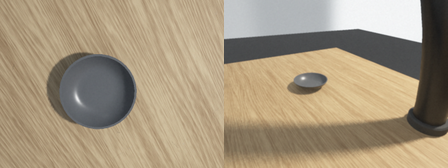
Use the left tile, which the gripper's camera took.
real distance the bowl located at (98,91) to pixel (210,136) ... 19.8cm
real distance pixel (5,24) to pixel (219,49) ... 30.4cm
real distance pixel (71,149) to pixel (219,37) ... 27.9cm
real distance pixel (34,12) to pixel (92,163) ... 24.2cm
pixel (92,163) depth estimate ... 42.9cm
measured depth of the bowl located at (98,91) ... 40.1cm
